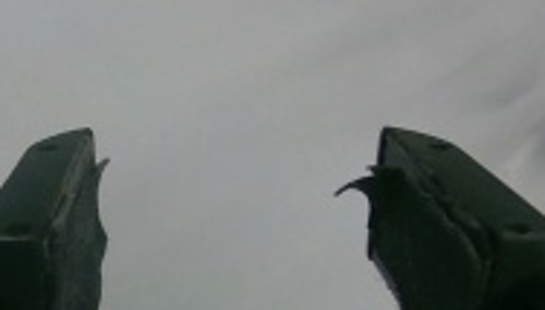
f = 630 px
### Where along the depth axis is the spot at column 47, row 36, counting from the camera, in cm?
The estimated depth of the spot at column 47, row 36 from the camera is 23.7cm.

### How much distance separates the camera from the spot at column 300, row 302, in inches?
Measured from the camera, the spot at column 300, row 302 is 8.1in away.

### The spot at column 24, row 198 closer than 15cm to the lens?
yes

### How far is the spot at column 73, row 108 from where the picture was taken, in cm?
From where the picture was taken, the spot at column 73, row 108 is about 22.1cm away.

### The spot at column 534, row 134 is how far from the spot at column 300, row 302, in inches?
The 3D distance between the spot at column 300, row 302 and the spot at column 534, row 134 comes to 5.8in.

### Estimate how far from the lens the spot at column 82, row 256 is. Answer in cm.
The spot at column 82, row 256 has a depth from the camera of 8.8cm.

